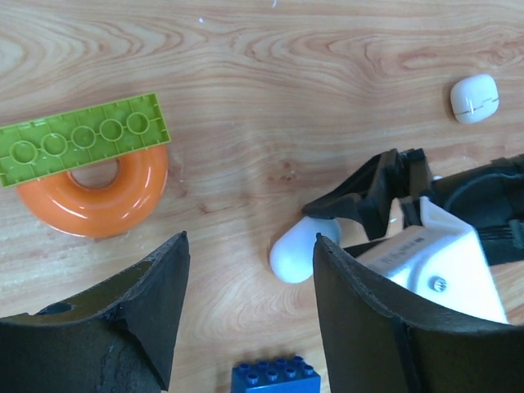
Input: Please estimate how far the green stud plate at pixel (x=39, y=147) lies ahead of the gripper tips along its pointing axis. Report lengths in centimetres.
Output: approximately 6.8 centimetres
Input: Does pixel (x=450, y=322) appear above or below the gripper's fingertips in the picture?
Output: below
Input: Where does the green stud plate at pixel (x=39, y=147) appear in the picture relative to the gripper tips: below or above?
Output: above
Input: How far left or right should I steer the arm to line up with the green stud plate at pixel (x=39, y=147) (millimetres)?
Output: 121 millimetres to the left
